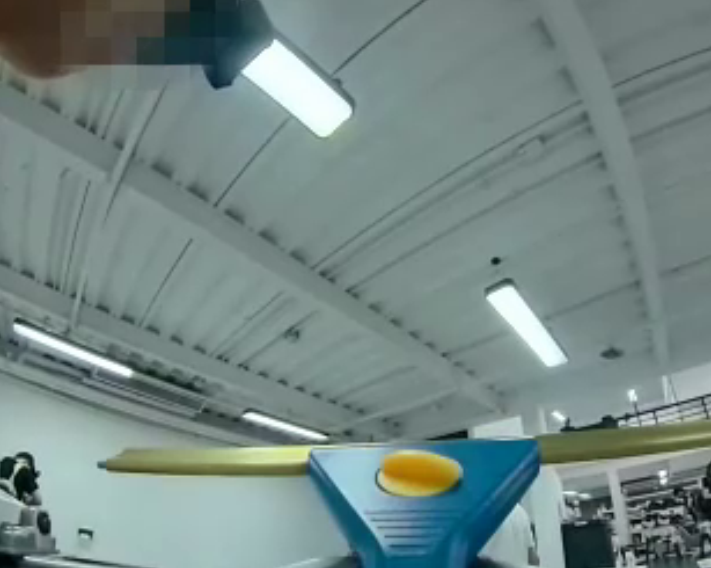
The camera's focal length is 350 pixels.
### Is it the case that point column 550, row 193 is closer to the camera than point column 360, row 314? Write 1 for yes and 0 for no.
1

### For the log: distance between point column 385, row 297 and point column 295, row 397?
~1.99 m

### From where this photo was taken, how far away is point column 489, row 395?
~3.62 m

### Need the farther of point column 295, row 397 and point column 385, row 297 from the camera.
point column 295, row 397

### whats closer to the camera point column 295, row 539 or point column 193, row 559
point column 193, row 559

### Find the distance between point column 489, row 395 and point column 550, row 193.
~2.59 m

